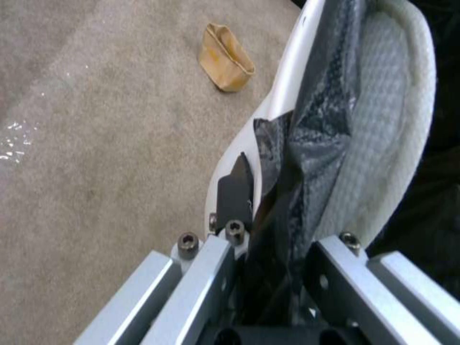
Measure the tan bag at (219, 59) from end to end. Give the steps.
Physical size ~ 12.3 cm
Edges: (205, 70), (240, 45)
Size in pixels = sqrt((240 - 205)**2 + (70 - 45)**2) = 43 px
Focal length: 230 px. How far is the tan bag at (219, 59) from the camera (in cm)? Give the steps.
Distance = focal length * physical size / size in pixels = 230 * 12.3 / 43 = 65.8 cm
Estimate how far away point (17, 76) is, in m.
0.442
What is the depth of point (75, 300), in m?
0.345
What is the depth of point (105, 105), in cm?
50.3
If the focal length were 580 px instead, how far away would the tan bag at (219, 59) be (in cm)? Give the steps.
Distance = focal length * physical size / size in pixels = 580 * 12.3 / 43 = 165.9 cm
